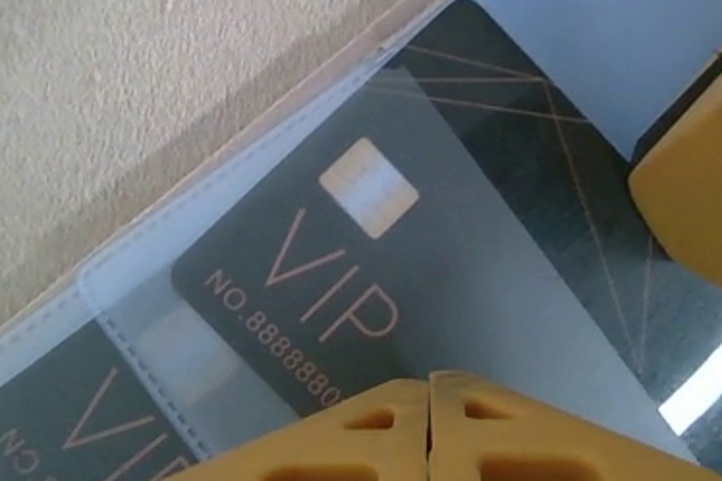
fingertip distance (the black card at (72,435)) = 45 mm.
